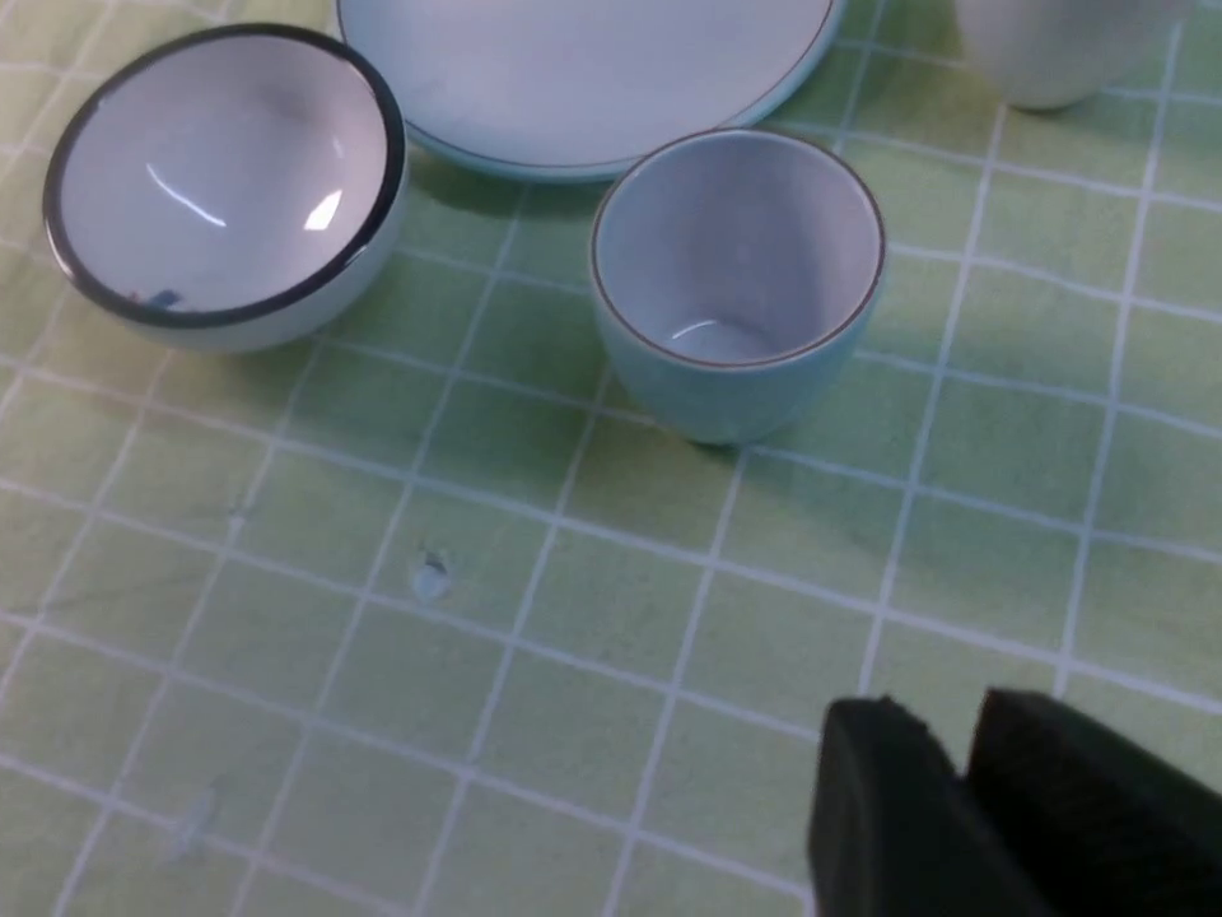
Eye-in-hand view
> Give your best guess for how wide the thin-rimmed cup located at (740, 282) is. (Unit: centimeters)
It measures about 7.3 centimeters.
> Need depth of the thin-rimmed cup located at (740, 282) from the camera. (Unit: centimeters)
It's roughly 34.9 centimeters from the lens.
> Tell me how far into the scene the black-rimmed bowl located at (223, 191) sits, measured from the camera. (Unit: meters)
Around 0.384 meters.
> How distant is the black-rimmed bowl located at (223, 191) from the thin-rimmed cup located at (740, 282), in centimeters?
Close to 17.2 centimeters.
